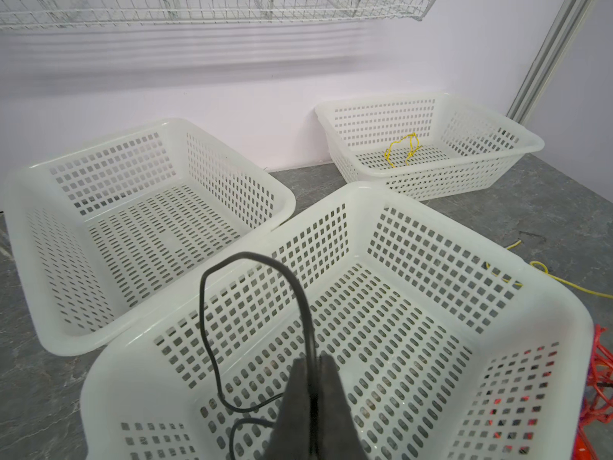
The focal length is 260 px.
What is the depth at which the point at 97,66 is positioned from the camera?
40.2 cm

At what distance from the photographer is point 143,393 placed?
0.21 m

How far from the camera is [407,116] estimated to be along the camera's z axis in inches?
23.45

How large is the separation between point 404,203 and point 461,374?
0.19m

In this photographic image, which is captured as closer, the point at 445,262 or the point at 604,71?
the point at 445,262

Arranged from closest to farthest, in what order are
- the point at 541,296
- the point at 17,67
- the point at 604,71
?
the point at 541,296 → the point at 17,67 → the point at 604,71

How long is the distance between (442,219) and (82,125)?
58.1cm

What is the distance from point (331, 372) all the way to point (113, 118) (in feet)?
1.80

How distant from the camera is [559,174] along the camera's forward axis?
55.9cm

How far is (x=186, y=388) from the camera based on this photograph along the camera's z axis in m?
0.25

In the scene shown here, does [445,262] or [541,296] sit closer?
[541,296]

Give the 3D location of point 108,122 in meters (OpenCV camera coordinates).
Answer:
(-0.345, -0.176, 0.450)

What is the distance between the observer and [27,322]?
324 mm

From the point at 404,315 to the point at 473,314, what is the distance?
75 mm

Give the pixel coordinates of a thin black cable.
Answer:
(241, 255)

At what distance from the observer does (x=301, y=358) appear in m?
0.09

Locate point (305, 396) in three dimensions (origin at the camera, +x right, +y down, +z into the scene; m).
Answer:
(0.000, 0.044, 0.074)

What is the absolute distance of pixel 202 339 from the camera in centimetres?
25.1
